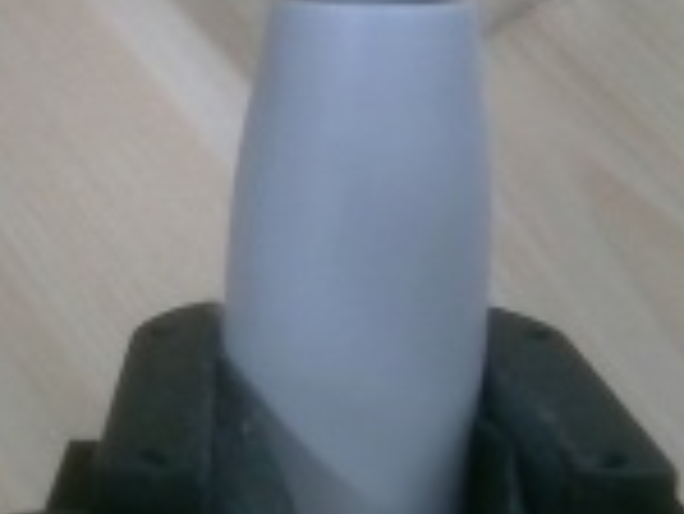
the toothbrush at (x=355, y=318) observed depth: 84 millimetres.
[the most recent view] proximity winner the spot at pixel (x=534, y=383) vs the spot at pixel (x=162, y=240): The spot at pixel (x=534, y=383).
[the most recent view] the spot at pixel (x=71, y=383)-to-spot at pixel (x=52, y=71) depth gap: 32 millimetres.
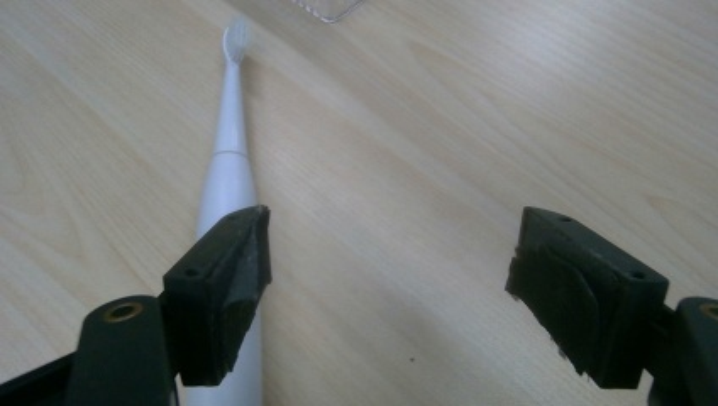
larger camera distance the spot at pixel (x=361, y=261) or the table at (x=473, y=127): The table at (x=473, y=127).
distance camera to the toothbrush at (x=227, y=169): 169 millimetres.
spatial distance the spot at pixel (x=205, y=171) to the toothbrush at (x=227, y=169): 15 millimetres.
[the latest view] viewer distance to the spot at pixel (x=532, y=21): 221 millimetres.
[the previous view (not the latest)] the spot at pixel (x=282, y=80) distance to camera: 84 millimetres.
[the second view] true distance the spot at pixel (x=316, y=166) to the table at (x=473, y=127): 84 millimetres.
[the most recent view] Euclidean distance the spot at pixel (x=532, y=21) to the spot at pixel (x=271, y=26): 156 millimetres.
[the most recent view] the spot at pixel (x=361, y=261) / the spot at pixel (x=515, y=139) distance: 102 millimetres.
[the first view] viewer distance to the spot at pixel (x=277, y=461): 87 millimetres.
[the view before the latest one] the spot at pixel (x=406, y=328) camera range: 85 millimetres.
